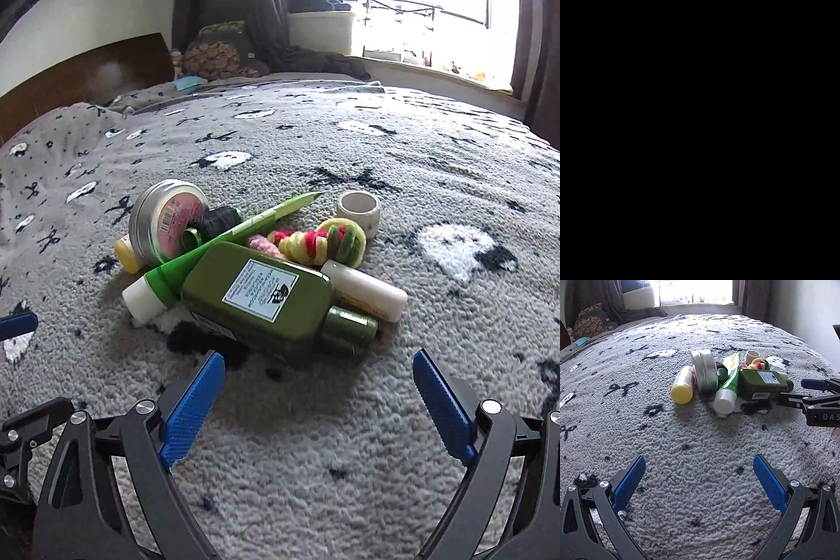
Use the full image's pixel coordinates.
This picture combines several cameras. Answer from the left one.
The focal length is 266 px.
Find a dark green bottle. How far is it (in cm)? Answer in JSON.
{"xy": [256, 296], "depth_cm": 13.1}
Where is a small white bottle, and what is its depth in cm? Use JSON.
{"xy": [364, 291], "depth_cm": 14.7}
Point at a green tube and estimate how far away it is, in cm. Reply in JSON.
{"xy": [171, 276], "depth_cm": 14.7}
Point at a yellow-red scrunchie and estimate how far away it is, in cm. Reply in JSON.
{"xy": [321, 243], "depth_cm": 15.9}
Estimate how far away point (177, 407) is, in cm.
7.1
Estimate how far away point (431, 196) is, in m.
0.24
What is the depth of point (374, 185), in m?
0.25
